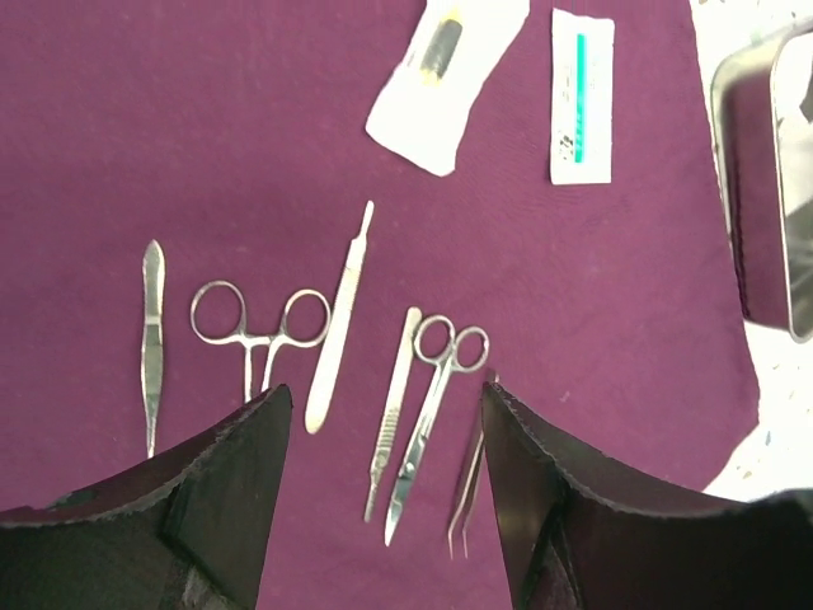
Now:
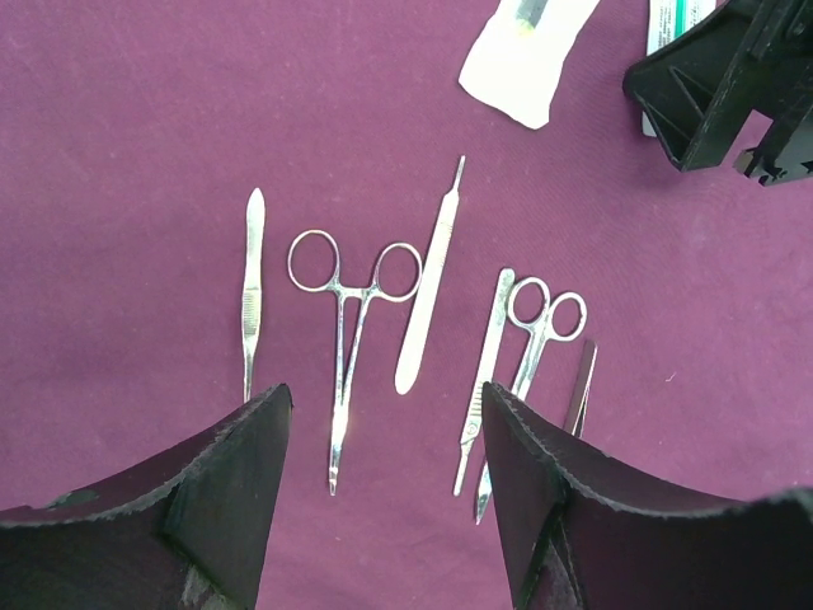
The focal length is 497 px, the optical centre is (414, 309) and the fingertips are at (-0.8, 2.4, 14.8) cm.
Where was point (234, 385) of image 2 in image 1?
[136, 440]
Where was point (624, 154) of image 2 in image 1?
[526, 196]
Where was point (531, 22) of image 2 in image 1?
[437, 72]
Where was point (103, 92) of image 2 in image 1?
out of view
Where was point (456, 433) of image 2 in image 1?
[366, 465]
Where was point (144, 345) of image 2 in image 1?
[30, 409]
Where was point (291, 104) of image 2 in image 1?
[189, 154]
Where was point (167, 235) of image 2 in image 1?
[53, 295]
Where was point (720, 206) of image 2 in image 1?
[612, 241]
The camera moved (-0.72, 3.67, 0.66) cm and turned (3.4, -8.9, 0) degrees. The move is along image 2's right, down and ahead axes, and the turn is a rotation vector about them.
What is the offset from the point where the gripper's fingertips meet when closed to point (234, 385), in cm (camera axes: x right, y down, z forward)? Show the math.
In image 1: (136, 440)
Lens distortion: small
With the camera's turn undone = (136, 440) rotated by (-3.4, 8.9, 0) degrees = (226, 462)
Parallax in y = 462 − 385 = 77 px
Pixels from centre = 462 − 309 = 153 px
Depth = (focal length × move down − pixels from centre × move ahead) / parallax = (497 × 3.67 − 153 × 0.66) / 77 = (1823.99 − 100.98) / 77 = 1723.01 / 77 = 22.4 cm
Right of the camera = (x − centre x) × depth / focal length = (234 − 414) × 22.4 / 497 = -8.1 cm
Down from the camera = (y − centre y) × depth / focal length = (385 − 309) × 22.4 / 497 = 3.4 cm
From the fingertips = (right, down, depth) − fingertips = (-8.1, 3.4, 22.4) − (-0.8, 2.4, 14.8) = (-7.3, 1.0, 7.6) cm
Between the fingers? no
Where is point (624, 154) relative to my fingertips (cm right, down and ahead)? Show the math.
In image 1: (526, 196)
Lens distortion: small
With the camera's turn undone = (526, 196) rotated by (-3.4, 8.9, 0) degrees = (609, 222)
Parallax in y = 222 − 154 = 68 px
Pixels from centre = 222 − 309 = -87 px
Depth = (focal length × move down − pixels from centre × move ahead) / parallax = (497 × 3.67 − (-87) × 0.66) / 68 = (1823.99 − (-57.42)) / 68 = 1881.41 / 68 = 27.7 cm
Right of the camera ≈ 11.8 cm
Down from the camera ≈ -8.7 cm
From the fingertips = (right, down, depth) − fingertips = (11.8, -8.7, 27.7) − (-0.8, 2.4, 14.8) = (12.6, -11.1, 12.9) cm
Between the fingers? no
